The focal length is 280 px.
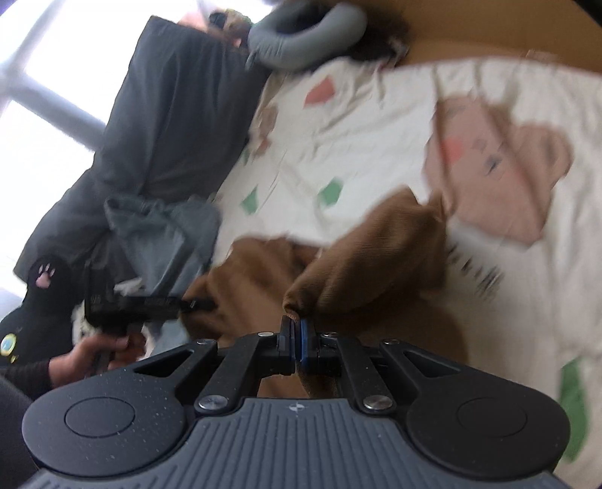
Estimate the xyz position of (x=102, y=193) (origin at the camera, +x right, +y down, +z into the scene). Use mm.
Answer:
(-568, -181, 640)

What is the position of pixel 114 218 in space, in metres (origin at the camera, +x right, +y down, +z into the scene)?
(-0.453, -0.092, 0.569)

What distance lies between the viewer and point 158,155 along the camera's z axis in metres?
0.643

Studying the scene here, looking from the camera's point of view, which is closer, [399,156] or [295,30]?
[399,156]

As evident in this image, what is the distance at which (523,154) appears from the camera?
20.5 centimetres

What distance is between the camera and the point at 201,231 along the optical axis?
0.592 m

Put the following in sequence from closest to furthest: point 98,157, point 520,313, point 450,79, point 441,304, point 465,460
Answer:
point 465,460 → point 520,313 → point 441,304 → point 450,79 → point 98,157

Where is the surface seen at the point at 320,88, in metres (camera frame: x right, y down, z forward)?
(0.041, -0.333, 0.480)

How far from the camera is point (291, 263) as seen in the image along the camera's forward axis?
358mm

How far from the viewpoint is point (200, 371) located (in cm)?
7.2

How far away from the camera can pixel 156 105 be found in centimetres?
57.4

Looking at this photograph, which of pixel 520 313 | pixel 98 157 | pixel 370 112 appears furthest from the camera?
pixel 98 157

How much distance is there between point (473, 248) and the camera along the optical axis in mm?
222

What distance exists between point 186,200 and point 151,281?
0.239 m

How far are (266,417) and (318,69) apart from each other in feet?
2.033

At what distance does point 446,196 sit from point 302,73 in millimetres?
477

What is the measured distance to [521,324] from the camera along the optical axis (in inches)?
6.45

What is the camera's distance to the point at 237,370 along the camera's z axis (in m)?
0.070

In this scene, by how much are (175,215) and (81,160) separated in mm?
455

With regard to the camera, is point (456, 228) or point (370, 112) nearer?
point (456, 228)

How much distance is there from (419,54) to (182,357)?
2.110 ft

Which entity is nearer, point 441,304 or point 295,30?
point 441,304

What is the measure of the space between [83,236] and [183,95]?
0.512 metres
